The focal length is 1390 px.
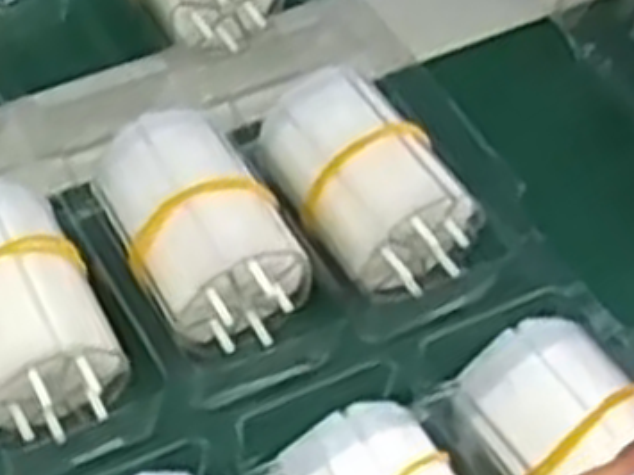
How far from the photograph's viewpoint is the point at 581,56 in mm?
457

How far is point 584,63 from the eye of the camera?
1.497 ft

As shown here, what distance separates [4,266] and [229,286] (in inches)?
2.21

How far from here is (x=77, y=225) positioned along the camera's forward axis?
359 mm

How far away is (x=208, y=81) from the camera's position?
0.426m

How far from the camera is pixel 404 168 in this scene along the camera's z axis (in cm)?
36.7

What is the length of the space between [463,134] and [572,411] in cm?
9.4

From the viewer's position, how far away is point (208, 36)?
422 millimetres

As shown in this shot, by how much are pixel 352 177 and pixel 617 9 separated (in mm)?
134

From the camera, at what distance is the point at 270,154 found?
1.273 feet

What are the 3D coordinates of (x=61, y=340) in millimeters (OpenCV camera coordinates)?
(-60, 24, 325)

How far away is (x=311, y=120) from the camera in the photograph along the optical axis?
382mm

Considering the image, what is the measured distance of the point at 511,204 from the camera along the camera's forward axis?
0.383m

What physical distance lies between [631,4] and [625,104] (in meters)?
0.032

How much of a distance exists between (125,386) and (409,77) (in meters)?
0.127

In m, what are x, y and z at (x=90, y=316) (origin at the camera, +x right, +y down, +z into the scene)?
(-0.056, 0.020, 0.338)

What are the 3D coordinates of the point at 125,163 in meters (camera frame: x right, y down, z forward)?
(-0.051, -0.020, 0.367)
